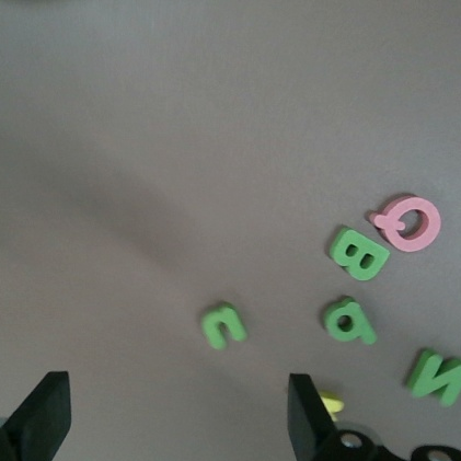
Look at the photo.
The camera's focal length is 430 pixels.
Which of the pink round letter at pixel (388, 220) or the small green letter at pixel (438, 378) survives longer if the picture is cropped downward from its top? the small green letter
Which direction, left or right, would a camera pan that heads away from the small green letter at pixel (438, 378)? left
